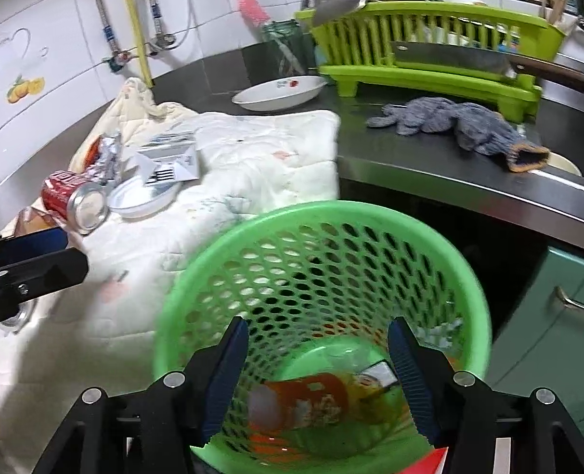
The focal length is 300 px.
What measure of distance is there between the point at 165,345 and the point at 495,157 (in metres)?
0.386

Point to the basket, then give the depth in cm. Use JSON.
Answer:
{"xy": [317, 258], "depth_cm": 35.3}

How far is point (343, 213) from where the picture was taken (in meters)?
0.307

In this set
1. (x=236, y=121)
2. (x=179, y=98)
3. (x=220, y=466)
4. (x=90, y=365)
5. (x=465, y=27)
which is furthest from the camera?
(x=179, y=98)

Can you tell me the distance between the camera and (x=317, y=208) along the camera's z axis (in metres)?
0.313

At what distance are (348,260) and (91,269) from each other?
11.39 inches

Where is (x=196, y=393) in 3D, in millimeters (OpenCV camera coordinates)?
(-28, 44, 73)

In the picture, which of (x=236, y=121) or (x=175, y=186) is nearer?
(x=175, y=186)

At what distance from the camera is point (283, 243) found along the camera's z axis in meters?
0.331

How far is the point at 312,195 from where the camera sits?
335 millimetres

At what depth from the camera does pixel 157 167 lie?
0.282m

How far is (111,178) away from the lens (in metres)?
0.347

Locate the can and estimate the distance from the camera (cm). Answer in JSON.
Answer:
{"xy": [74, 200], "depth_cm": 27.4}

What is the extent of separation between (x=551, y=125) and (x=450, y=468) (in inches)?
21.31

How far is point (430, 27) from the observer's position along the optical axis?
323 mm

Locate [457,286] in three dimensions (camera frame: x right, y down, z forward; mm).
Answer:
(134, 40, 212)

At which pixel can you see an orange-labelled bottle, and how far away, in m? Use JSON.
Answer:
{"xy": [298, 400], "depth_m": 0.287}

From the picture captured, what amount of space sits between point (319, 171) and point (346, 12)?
10.65 inches

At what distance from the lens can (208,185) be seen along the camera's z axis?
0.313m

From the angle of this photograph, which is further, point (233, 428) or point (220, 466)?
point (233, 428)
